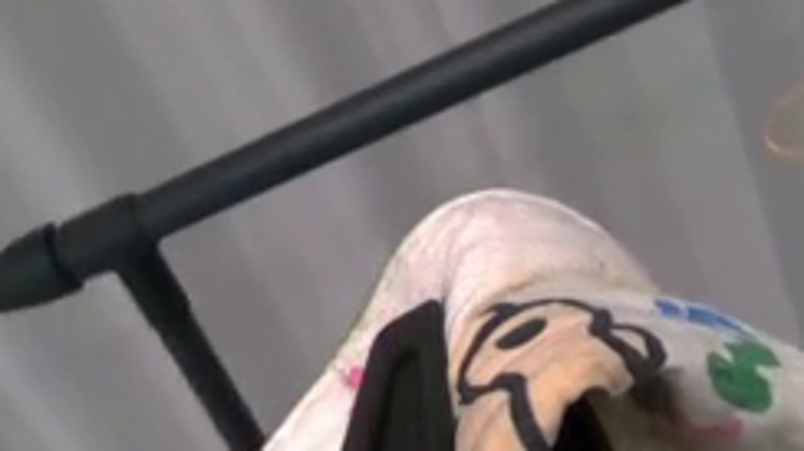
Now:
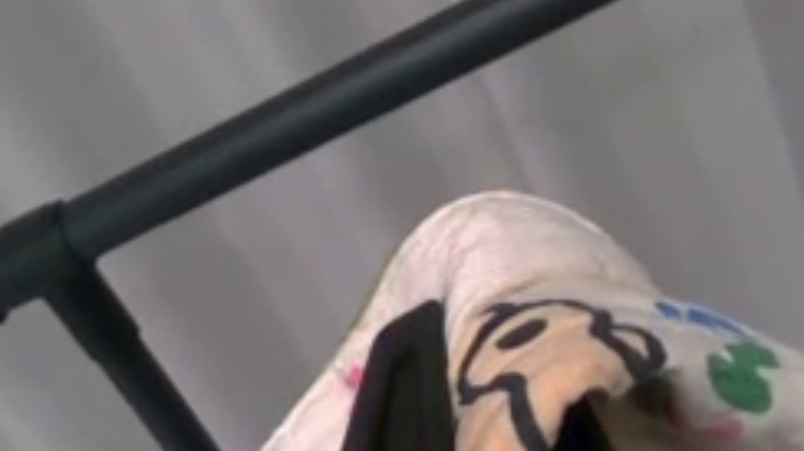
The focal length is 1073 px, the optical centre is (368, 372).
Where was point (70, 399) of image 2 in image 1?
[97, 403]
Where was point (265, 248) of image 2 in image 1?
[282, 269]
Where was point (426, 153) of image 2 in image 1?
[431, 187]
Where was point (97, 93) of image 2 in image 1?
[137, 123]
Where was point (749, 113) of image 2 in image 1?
[725, 161]
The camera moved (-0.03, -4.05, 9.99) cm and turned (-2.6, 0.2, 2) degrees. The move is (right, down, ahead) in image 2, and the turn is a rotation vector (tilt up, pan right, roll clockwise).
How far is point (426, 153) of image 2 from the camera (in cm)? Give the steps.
Same point in image 1: (431, 187)
Lens distortion: small
Without the rotation = (431, 187) rotated by (2.6, -0.2, -2) degrees = (420, 134)
Parallax in y = 134 − 153 = -19 px
Pixels from centre = 134 − 372 = -238 px
Depth = (focal length × move down − pixels from centre × move ahead) ÷ parallax = (1073 × (-4.05) − (-238) × 9.99) ÷ (-19) = (-4345.65 − (-2377.62)) ÷ (-19) = -1968.03 ÷ (-19) = 103.6 cm
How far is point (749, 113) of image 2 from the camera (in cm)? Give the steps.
Same point in image 1: (725, 161)
Lens distortion: small
Without the rotation = (725, 161) rotated by (2.6, -0.2, -2) degrees = (716, 98)
Parallax in x = 716 − 749 = -33 px
Pixels from centre = 716 − 368 = 348 px
Depth = (focal length × move right − pixels from centre × move ahead) ÷ parallax = (1073 × (-0.03) − 348 × 9.99) ÷ (-33) = (-32.19 − 3476.52) ÷ (-33) = -3508.71 ÷ (-33) = 106.3 cm
